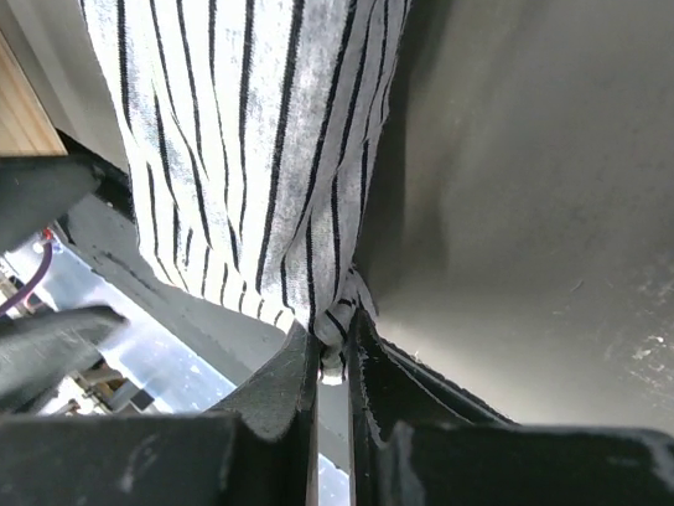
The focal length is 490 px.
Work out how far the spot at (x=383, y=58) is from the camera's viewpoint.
3 inches
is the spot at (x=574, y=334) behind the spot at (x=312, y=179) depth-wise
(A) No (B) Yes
B
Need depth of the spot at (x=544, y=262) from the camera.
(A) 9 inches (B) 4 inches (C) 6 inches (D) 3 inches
B
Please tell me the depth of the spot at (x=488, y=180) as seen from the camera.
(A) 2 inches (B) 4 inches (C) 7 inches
B
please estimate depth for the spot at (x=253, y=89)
3 inches
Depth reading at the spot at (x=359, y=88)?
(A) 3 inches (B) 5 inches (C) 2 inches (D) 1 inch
A
